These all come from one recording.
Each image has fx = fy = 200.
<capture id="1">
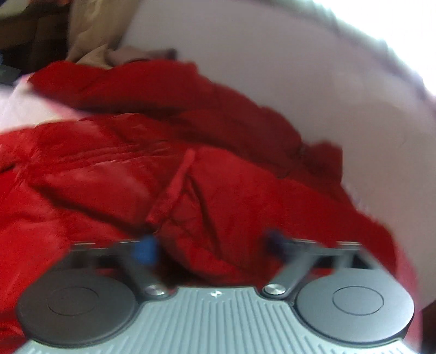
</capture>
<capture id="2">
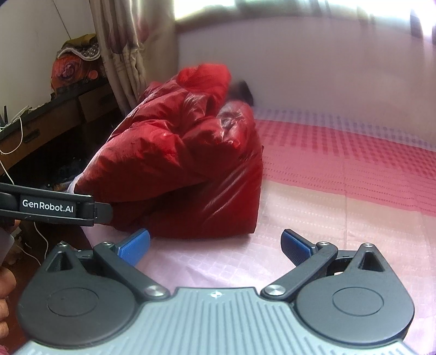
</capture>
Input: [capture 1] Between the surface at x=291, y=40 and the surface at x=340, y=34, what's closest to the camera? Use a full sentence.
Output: Between the surface at x=291, y=40 and the surface at x=340, y=34, the one that comes first in depth is the surface at x=340, y=34.
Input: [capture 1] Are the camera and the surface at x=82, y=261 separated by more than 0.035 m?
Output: Yes.
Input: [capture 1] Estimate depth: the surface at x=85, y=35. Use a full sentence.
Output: The image puts the surface at x=85, y=35 at a depth of 0.488 m.
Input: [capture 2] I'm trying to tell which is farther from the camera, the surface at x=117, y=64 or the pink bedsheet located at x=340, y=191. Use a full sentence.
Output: Comparing the surface at x=117, y=64 with the pink bedsheet located at x=340, y=191, the object at greater depth is the surface at x=117, y=64.
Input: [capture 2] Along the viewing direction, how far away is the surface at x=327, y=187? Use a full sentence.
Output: The surface at x=327, y=187 has a depth from the camera of 0.323 m.
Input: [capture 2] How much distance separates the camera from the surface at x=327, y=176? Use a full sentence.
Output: The surface at x=327, y=176 sits 0.346 m from the camera.
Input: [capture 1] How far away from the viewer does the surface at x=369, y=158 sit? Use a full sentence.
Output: The range from the camera to the surface at x=369, y=158 is 0.341 m.
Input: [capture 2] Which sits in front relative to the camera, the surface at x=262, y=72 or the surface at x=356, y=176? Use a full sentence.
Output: Of the surface at x=262, y=72 and the surface at x=356, y=176, nearest the camera position is the surface at x=356, y=176.
